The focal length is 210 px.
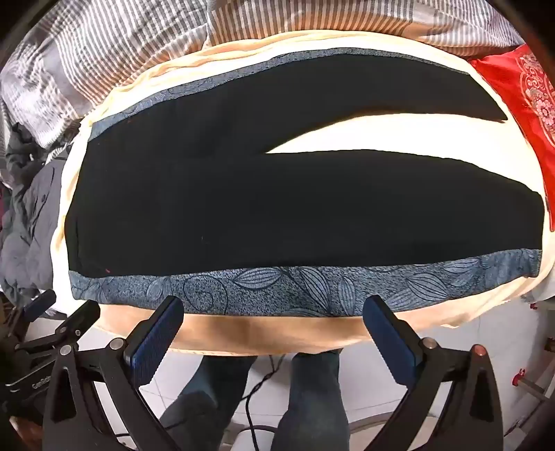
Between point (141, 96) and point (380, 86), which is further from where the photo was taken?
point (141, 96)

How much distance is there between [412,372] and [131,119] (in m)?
0.450

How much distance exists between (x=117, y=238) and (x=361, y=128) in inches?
13.62

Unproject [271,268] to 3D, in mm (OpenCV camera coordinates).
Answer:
(-2, 31, 204)

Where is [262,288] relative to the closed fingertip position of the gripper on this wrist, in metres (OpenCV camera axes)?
(-0.011, 0.016, 0.077)

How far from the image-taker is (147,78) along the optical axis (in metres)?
0.285

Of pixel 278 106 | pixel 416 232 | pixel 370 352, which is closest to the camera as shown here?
pixel 416 232

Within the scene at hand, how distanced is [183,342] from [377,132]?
1.178ft

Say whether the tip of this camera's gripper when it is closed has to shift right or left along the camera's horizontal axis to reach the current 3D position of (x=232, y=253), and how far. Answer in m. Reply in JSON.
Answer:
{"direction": "left", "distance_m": 0.042}

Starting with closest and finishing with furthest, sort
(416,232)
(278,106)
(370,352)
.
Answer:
(416,232) → (278,106) → (370,352)

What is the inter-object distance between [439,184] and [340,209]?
13.2 cm

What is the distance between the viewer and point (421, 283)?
177mm

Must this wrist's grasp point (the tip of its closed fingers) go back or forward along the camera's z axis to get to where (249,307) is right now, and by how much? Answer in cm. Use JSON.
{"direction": "forward", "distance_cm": 8.0}

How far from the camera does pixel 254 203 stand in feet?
0.696

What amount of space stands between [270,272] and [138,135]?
0.961ft

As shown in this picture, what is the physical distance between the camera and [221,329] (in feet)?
0.715

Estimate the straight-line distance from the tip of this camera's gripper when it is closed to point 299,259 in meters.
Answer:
0.077

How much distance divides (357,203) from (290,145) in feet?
0.339

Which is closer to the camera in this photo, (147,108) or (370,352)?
(147,108)

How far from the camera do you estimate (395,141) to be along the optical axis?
20.8 cm

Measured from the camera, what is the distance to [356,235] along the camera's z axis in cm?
19.3

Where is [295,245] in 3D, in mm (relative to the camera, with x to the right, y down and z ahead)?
(22, 8, 202)

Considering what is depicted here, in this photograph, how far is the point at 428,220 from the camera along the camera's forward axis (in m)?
0.180

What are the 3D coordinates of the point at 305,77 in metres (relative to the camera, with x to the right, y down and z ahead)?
(0.046, -0.224, 0.232)

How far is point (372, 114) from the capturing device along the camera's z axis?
0.714 ft

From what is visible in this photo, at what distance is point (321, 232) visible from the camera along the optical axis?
0.654 ft
